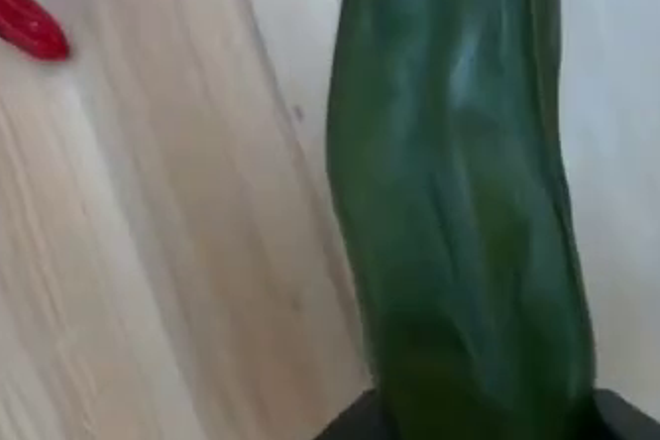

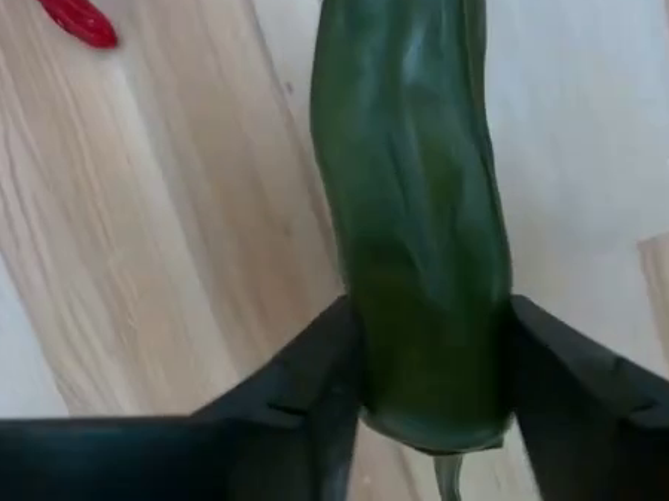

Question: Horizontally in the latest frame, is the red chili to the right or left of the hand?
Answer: left

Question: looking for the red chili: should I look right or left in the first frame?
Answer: left

